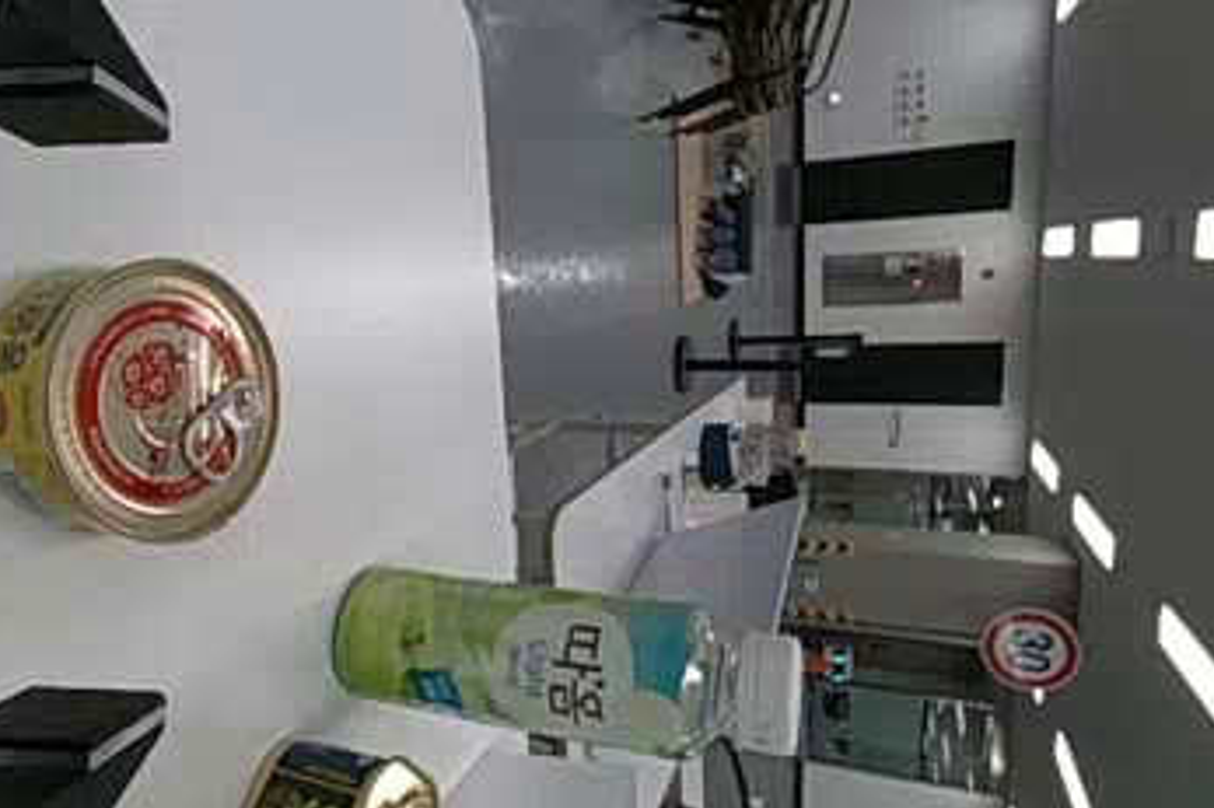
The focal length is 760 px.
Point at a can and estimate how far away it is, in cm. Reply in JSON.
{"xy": [120, 372], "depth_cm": 19.0}
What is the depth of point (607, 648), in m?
0.264
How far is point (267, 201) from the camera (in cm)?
27.7
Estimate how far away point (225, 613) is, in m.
0.261
